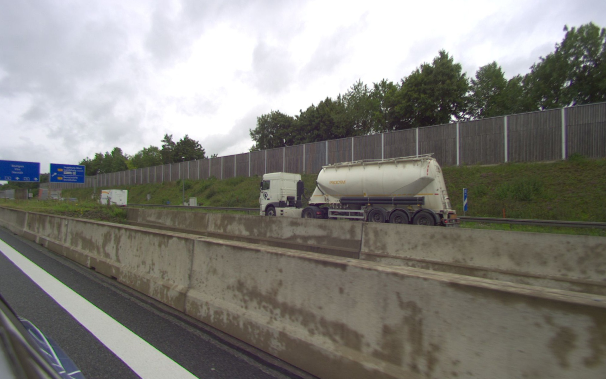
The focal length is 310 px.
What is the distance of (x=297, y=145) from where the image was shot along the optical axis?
46.6 metres

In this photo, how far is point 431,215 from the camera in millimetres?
15687

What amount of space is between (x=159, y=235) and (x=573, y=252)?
39.0 ft

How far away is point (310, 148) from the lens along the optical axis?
43516 mm

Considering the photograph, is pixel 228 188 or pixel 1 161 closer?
pixel 228 188

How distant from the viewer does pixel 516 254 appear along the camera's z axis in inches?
201

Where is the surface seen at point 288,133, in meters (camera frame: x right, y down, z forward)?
(-1.57, -8.11, 47.59)

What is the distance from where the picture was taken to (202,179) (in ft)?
203

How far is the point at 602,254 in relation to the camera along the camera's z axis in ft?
14.5

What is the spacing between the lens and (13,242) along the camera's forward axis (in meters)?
10.2

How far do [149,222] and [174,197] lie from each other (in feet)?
150

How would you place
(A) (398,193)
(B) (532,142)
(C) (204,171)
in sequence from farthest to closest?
(C) (204,171) > (B) (532,142) > (A) (398,193)

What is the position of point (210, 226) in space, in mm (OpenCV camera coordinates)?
(-3002, 1257, 10774)

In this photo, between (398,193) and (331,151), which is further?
(331,151)

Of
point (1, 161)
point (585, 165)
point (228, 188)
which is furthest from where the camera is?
point (1, 161)

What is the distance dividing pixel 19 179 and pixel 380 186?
97.0 meters

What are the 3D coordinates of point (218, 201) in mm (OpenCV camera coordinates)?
(-11801, 1892, 46363)

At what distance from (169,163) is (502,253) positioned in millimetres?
79607

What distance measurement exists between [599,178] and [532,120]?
24.0 feet

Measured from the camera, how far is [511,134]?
2807 cm

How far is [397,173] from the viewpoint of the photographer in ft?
55.0

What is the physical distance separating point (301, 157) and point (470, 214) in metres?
31.3

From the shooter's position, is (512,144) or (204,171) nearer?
(512,144)
